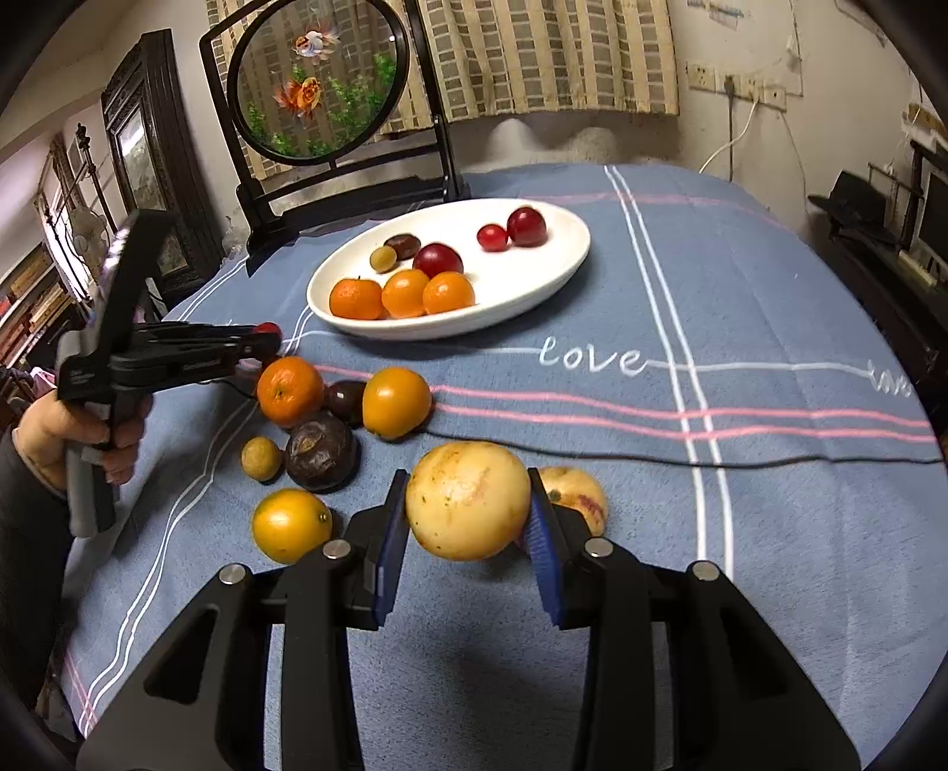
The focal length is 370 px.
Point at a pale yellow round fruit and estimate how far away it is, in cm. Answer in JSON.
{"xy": [468, 491], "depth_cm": 9.2}
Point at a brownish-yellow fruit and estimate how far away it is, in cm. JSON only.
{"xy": [291, 523], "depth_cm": 13.9}
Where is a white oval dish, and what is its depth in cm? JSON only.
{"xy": [459, 220], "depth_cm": 38.3}
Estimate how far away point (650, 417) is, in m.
0.18
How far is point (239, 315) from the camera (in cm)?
37.7
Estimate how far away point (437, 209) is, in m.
0.39
